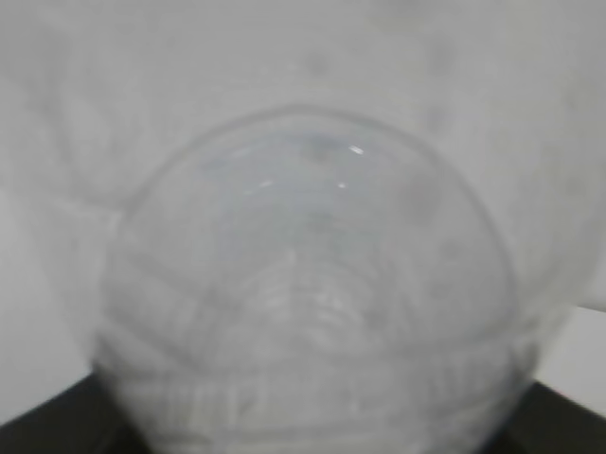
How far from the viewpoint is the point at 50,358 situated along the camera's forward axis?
0.299 metres

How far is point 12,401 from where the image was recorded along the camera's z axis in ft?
0.907

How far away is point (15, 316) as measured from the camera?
1.047ft

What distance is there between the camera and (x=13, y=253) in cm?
35.9

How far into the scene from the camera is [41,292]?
1.099 ft

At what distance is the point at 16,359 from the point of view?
296 millimetres

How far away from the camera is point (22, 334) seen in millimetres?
310

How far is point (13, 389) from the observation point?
0.282 metres

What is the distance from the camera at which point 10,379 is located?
287 millimetres
